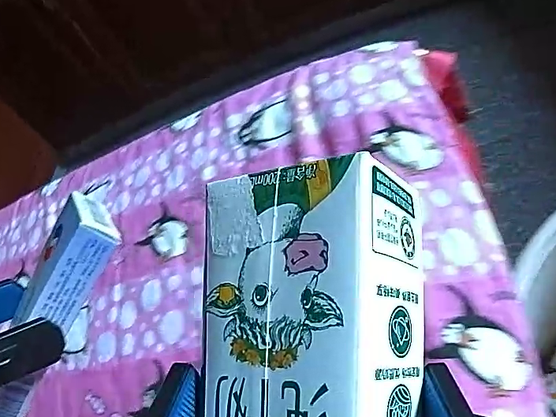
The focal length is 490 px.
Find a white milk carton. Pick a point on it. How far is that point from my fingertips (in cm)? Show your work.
Where the fingertips would meet: at (303, 386), depth ≈ 12.9 cm
White milk carton: at (313, 385), depth ≈ 9.3 cm
Ahead = object depth − fingertip depth = 9.3 − 12.9 = -3.6 cm
Right of the fingertips ≈ 0.2 cm
Down from the fingertips ≈ -1.0 cm
Total distance = √(ahead² + right² + down²) = √((-3.6)² + 0.2² + (-1.0)²) = 3.7 cm
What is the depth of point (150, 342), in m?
0.31
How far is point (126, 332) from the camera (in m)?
0.33
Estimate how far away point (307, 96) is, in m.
0.37
